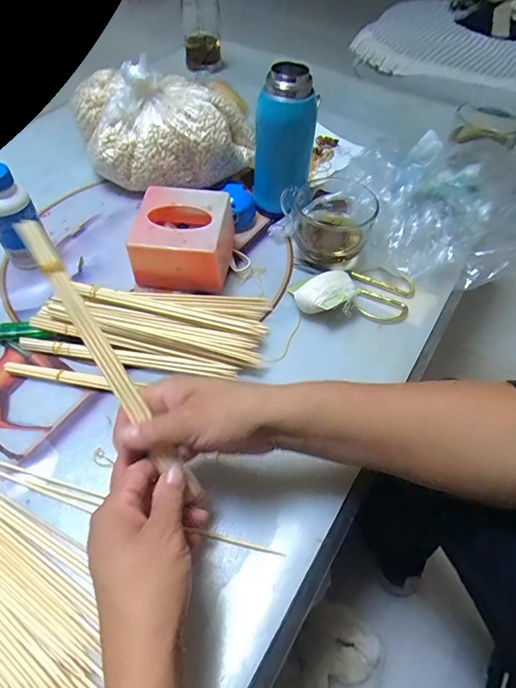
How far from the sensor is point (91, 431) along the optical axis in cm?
43.2

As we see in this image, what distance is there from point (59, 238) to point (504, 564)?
664 mm

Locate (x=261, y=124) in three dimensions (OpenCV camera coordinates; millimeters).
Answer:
(5, -296, 567)

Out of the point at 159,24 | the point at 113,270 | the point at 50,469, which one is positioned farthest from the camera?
the point at 159,24

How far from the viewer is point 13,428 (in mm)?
433

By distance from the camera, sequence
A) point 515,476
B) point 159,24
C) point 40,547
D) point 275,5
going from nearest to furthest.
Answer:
point 515,476, point 40,547, point 159,24, point 275,5

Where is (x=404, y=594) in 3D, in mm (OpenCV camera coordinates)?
(247, 423, 712)

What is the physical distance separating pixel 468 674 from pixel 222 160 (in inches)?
34.50

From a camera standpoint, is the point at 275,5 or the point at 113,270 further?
the point at 275,5

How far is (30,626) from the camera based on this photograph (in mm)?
324

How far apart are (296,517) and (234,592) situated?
8.0 cm

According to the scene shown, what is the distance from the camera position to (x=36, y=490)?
0.39 m

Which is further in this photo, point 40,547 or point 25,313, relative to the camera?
point 25,313

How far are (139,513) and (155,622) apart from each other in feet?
0.22

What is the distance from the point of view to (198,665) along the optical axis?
31.9cm

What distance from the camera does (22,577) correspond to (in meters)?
0.35

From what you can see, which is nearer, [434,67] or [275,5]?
[275,5]

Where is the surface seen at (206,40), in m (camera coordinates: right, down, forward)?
(-0.123, -0.731, 1.015)

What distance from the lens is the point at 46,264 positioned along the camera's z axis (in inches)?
12.79

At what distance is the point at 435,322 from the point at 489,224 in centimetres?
16.7

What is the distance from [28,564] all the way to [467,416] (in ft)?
1.22

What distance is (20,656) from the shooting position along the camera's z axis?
308 millimetres

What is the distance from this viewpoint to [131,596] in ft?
0.80
